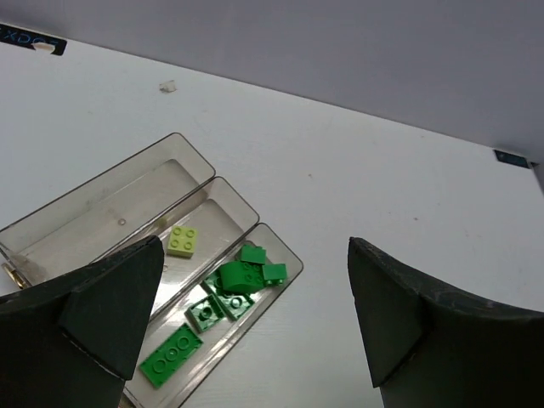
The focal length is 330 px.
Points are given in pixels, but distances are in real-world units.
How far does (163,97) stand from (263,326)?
36.7cm

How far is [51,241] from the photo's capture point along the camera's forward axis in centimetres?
37.7

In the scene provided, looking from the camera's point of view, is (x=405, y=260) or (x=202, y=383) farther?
(x=405, y=260)

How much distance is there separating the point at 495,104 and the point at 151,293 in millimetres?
741

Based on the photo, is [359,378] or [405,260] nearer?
[359,378]

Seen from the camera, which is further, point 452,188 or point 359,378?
point 452,188

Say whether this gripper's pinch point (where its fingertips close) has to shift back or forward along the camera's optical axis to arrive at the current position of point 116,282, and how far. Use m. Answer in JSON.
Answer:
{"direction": "back", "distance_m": 0.045}

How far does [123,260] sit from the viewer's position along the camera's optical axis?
0.362ft

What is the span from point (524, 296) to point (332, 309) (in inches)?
15.63

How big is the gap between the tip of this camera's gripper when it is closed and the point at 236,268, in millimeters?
260

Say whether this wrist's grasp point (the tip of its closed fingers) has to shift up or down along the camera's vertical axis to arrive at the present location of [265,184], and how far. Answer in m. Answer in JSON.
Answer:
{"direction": "up", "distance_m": 0.052}

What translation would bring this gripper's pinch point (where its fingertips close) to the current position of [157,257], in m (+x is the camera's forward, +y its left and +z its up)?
(-0.005, 0.041, -0.005)

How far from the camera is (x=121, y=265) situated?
0.108 m

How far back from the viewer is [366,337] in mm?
120

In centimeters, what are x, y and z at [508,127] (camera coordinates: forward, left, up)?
(69.7, -51.3, 16.9)

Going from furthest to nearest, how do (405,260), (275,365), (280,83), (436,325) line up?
(280,83)
(405,260)
(275,365)
(436,325)

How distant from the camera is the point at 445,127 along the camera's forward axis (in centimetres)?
69.7

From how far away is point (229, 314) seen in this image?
40.3 cm

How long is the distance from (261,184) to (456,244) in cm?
37.0

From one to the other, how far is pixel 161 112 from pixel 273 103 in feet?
0.635

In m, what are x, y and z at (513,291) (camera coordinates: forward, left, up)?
(0.588, -0.442, -0.150)

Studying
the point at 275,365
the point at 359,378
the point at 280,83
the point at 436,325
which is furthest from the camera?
the point at 280,83

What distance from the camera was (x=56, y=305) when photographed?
75 millimetres

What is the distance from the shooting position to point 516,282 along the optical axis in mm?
598

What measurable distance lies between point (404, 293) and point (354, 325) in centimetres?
40.5

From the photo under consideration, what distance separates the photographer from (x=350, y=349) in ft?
1.447

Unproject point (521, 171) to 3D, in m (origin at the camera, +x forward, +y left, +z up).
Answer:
(0.757, -0.587, 0.082)
